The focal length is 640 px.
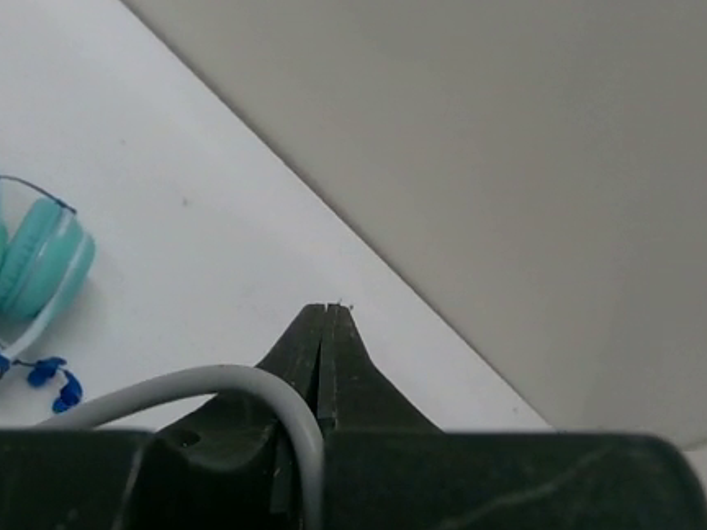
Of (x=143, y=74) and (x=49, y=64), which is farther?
(x=143, y=74)

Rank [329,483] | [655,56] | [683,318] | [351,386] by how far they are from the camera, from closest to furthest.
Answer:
[329,483]
[351,386]
[655,56]
[683,318]

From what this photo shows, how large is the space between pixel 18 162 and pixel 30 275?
0.155m

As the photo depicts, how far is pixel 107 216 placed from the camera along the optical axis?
553 mm

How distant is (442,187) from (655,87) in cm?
22.1

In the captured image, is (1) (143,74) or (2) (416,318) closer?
(1) (143,74)

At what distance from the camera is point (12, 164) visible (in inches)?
20.56

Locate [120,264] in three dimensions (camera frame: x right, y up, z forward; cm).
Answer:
(-19.7, 0.1, 54.1)

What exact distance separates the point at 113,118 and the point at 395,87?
0.894 ft

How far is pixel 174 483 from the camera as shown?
0.038 metres

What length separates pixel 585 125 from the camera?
56.4 cm

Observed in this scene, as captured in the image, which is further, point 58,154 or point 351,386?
point 58,154

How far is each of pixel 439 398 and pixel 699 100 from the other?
1.253 feet

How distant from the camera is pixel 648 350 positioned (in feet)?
2.202

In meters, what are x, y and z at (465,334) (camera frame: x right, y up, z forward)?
(0.132, -0.081, 0.764)

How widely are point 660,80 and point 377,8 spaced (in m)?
0.252

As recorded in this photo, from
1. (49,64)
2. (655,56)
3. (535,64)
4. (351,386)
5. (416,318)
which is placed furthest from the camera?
(416,318)

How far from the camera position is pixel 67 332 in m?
0.487

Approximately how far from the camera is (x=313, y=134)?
27.19 inches

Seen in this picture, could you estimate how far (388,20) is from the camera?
1.911ft

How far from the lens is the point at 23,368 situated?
1.493 ft

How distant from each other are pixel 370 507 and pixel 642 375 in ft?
2.417

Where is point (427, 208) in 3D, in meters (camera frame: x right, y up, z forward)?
(0.079, 0.061, 0.684)
